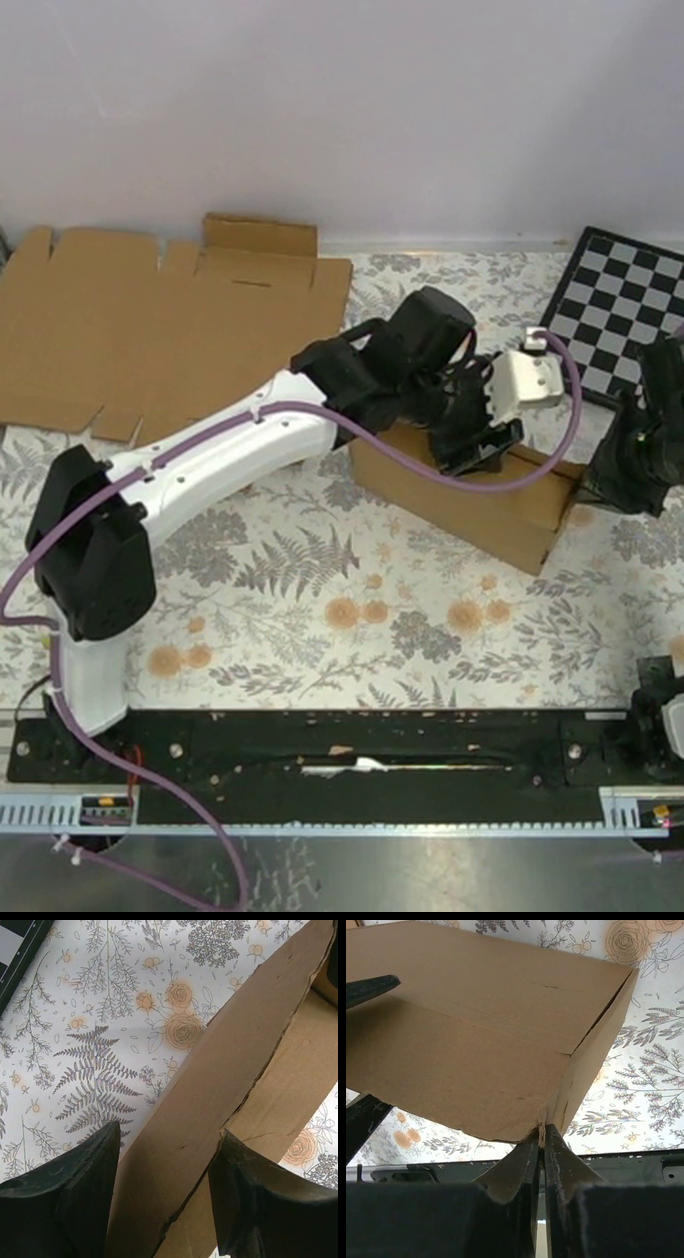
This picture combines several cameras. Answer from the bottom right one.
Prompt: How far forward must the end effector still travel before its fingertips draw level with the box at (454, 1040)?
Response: ~0.038m.

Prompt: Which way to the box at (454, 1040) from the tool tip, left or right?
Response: Left.

